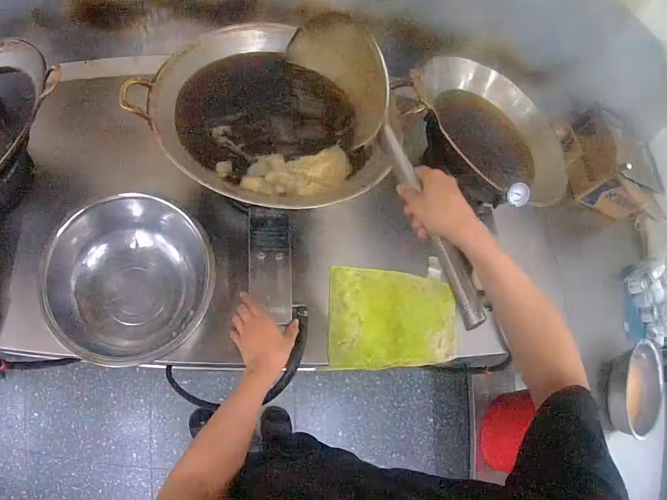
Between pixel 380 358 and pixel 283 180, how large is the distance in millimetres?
425

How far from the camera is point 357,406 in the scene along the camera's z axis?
1541 mm

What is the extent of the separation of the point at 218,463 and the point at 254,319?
28.4 centimetres

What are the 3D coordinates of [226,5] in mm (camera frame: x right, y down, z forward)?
(-225, -588, 738)

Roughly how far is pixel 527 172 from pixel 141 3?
1092 mm

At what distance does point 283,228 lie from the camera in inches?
30.24

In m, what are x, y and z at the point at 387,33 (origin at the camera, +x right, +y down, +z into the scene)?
(0.164, -0.565, 0.871)

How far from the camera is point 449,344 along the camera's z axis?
0.85 metres

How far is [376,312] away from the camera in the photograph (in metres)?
0.83

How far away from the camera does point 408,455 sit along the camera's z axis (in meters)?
1.50

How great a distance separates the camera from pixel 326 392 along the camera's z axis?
5.047 feet

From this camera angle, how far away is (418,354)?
0.81 m

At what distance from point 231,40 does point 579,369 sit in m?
0.84

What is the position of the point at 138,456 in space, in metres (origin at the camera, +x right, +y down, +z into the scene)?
(-0.746, 0.824, 1.186)

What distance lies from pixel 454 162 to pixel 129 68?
33.51 inches

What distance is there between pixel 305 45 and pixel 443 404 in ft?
5.27

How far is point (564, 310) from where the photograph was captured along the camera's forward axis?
3.609ft

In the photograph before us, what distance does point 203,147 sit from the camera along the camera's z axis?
0.62 meters
